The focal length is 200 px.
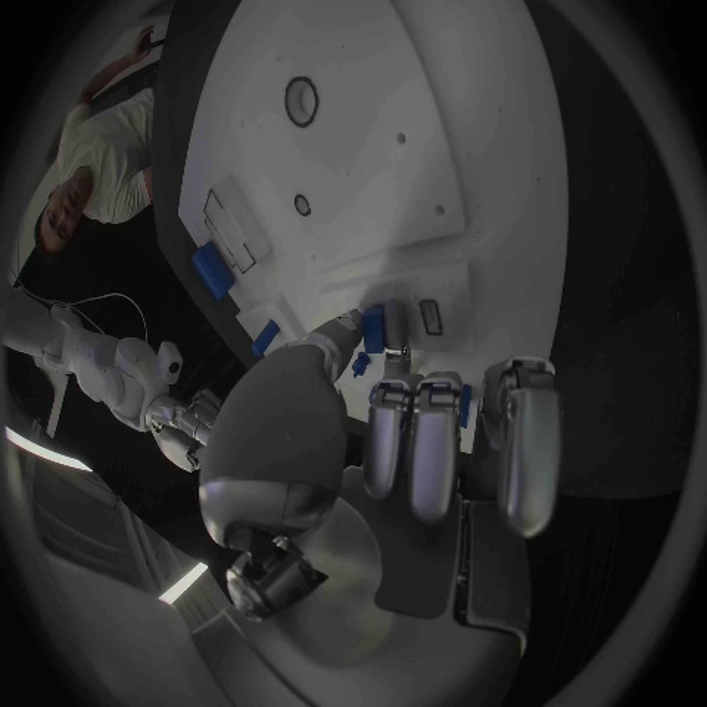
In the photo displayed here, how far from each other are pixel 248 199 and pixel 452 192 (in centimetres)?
15.6

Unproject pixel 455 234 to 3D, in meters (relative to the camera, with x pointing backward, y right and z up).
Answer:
(-0.088, 0.051, 0.049)

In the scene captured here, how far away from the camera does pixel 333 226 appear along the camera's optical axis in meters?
0.11

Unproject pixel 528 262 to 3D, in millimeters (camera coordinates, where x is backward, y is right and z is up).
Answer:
(-74, 86, 37)

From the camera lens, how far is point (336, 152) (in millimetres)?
81

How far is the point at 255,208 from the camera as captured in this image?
139mm

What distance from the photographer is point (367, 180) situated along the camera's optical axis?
0.277 feet

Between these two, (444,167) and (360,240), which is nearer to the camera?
(444,167)

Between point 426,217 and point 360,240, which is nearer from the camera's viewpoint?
point 426,217

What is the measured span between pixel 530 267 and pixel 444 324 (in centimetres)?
5.8

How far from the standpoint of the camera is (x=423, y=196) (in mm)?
78

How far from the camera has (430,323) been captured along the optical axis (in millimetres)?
122

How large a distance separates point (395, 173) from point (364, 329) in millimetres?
77

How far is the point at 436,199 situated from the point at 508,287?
0.06 metres

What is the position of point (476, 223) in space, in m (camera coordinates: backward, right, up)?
(-0.078, 0.058, 0.051)

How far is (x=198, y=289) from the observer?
1.248ft

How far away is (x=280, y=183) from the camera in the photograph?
10.7 centimetres

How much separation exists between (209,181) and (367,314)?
19.1 centimetres

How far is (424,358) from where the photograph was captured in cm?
15.6

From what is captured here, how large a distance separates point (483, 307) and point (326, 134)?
0.11m

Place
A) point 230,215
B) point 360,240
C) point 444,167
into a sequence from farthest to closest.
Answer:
point 230,215 → point 360,240 → point 444,167

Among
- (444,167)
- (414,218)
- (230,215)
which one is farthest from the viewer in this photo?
(230,215)

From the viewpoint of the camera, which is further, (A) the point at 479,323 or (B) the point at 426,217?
(A) the point at 479,323
